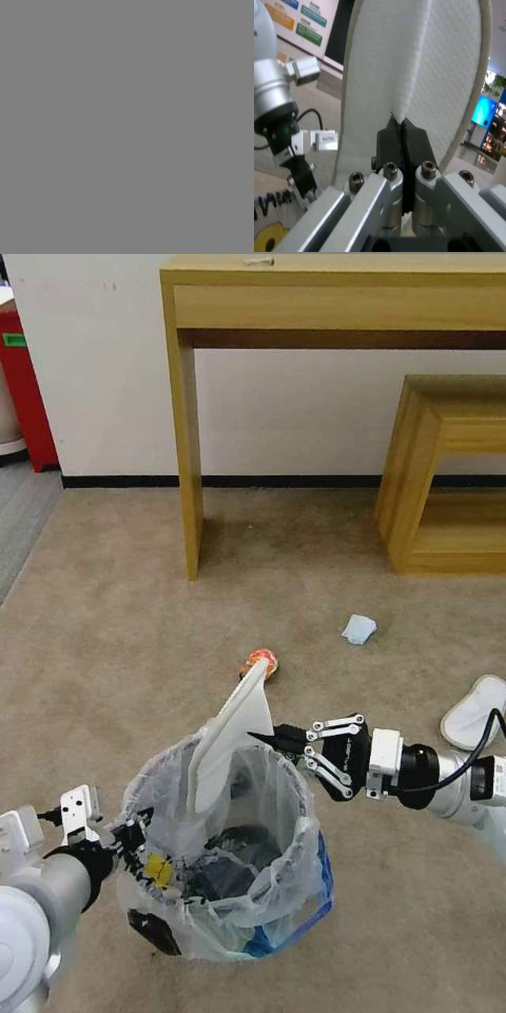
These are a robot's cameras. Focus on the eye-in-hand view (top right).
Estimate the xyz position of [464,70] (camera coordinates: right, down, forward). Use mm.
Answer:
(75, -37, 147)

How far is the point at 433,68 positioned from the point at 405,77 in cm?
3.1

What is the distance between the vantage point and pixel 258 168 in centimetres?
81.3

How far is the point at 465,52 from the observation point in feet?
0.470

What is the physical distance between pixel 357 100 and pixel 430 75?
2.78 inches

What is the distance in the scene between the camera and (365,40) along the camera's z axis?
0.155 meters

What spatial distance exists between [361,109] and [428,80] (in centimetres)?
6.5

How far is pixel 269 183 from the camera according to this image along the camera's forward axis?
0.763 metres

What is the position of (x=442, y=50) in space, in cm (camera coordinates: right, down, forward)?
(5.3, -4.8, 14.1)

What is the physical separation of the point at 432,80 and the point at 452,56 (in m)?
0.023

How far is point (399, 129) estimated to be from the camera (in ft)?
0.405

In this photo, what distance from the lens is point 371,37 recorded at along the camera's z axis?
0.152m

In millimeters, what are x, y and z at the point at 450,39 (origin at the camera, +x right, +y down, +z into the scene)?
(59, -55, 140)

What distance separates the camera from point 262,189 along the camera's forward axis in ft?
2.338

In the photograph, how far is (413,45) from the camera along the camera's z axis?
126mm

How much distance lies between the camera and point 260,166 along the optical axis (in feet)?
2.716
